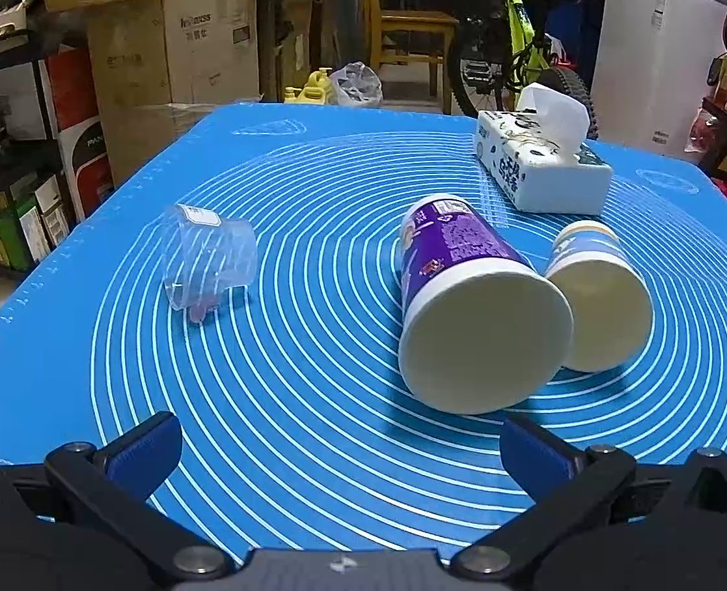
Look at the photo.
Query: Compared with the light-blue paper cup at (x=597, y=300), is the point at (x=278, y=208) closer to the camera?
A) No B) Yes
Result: A)
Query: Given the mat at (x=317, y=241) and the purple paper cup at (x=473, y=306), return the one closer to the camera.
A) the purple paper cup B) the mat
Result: A)
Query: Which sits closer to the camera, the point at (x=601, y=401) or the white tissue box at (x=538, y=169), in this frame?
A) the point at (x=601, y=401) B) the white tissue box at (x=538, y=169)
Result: A)
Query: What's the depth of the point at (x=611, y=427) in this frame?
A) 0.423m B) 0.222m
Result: B)
